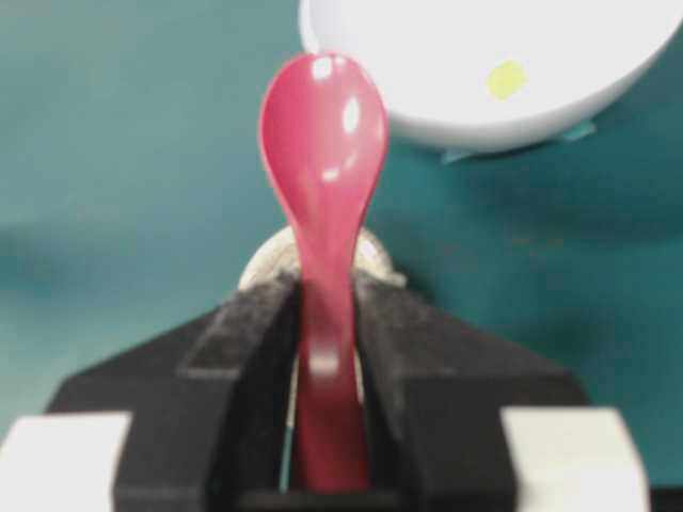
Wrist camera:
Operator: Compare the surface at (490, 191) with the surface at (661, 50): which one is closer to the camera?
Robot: The surface at (661, 50)
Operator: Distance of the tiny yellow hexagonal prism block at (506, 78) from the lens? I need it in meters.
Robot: 0.309 metres
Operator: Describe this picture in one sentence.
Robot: A black gripper with white parts points at a teal surface, with a shiny pinkish-red spoon in the middle and a white dish holding a small yellow piece at the top.
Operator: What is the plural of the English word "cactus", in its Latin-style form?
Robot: Cacti
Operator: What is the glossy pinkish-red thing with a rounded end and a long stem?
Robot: A spoon
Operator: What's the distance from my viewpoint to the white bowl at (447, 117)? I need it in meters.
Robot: 0.240 metres
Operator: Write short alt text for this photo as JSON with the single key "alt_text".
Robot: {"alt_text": "Wrist-camera view of a red spoon between dark gripper fingers, near a white bowl on a teal surface"}
